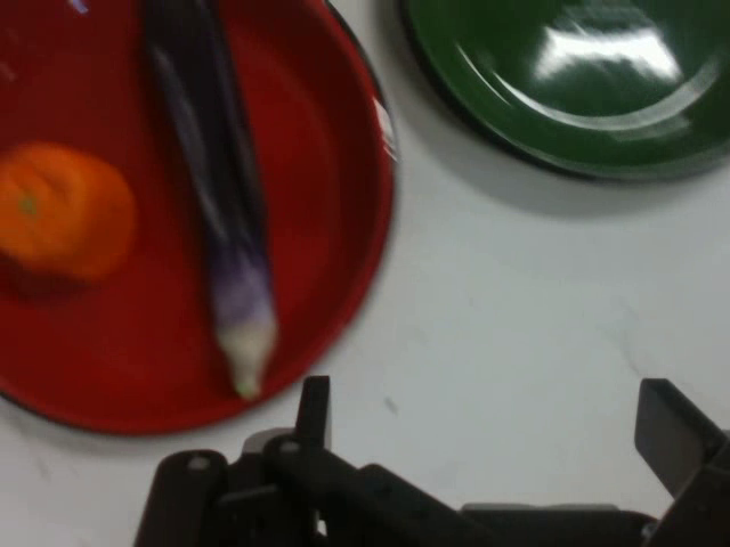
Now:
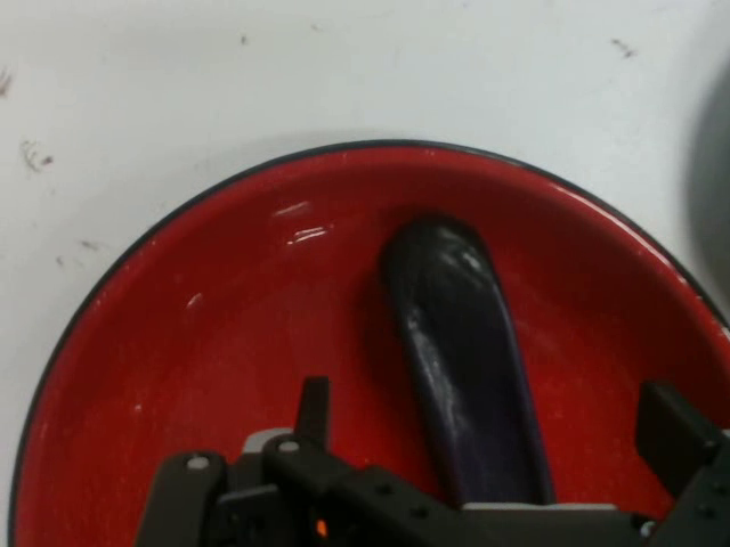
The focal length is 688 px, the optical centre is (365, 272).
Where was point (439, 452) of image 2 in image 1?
[178, 144]
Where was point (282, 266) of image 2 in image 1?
[81, 27]
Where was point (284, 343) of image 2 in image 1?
[85, 85]
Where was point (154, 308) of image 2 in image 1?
out of view
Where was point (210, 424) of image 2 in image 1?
[31, 141]
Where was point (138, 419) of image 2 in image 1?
out of view
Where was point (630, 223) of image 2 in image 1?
out of view
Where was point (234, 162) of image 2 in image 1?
out of view
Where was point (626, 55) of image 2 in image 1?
out of view
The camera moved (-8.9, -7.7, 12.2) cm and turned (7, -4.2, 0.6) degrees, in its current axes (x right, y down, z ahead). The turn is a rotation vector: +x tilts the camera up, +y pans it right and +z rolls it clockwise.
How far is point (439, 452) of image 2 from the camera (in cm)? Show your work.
In image 1: (178, 144)
Lens distortion: small
Corrected for the turn = (178, 144) rotated by (-7, 4.2, -0.6) degrees = (233, 233)
Shift in y = 233 - 452 = -219 px
Pixels from centre = 233 - 272 = -39 px
Depth = (focal length * move down - pixels from centre * move ahead) / shift = (688 * (-7.7) - (-39) * 12.2) / (-219) = (-5297.6 - (-475.8)) / (-219) = -4821.8 / (-219) = 22.0 cm
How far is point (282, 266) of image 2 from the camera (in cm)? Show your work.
In image 1: (81, 27)
Lens distortion: small
Corrected for the turn = (81, 27) rotated by (-7, 4.2, -0.6) degrees = (145, 126)
Shift in y = 126 - 266 = -140 px
Pixels from centre = 126 - 272 = -146 px
Depth = (focal length * move down - pixels from centre * move ahead) / shift = (688 * (-7.7) - (-146) * 12.2) / (-140) = (-5297.6 - (-1781.2)) / (-140) = -3516.4 / (-140) = 25.1 cm
